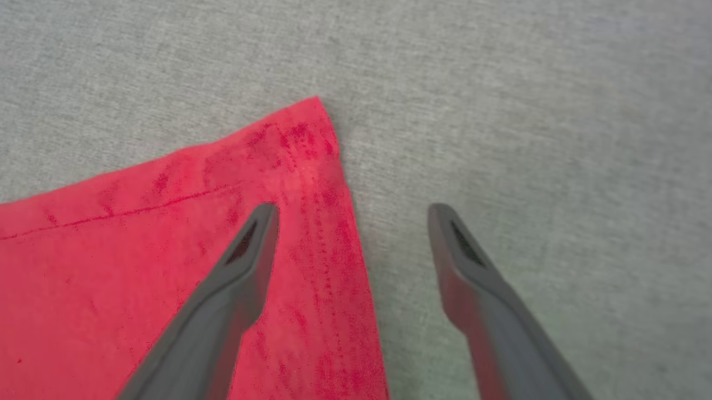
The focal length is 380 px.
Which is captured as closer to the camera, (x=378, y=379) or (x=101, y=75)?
(x=378, y=379)

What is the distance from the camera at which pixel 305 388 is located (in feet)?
0.412

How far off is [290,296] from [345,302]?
1.9 centimetres

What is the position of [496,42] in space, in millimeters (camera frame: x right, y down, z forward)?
(51, -58, 137)

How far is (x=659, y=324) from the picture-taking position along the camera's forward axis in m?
0.122

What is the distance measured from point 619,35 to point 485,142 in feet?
0.211

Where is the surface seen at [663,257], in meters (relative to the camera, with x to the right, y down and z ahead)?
(0.101, 0.019, 0.124)

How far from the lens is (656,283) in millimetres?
123

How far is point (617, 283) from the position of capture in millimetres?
124

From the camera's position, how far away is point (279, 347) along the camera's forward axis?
12.8cm

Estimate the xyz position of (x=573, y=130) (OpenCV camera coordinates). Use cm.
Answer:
(7.5, -2.4, 13.1)

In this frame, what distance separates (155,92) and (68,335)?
9.7cm

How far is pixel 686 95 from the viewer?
5.12 inches

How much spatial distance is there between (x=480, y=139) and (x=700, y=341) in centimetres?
9.6

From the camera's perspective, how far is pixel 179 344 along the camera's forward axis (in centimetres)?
6.6

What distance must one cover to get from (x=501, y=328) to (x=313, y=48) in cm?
11.8

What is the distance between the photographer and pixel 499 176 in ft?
0.427

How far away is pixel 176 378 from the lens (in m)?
0.061

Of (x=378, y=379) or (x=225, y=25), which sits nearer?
(x=378, y=379)

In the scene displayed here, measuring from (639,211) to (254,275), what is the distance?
0.411 ft
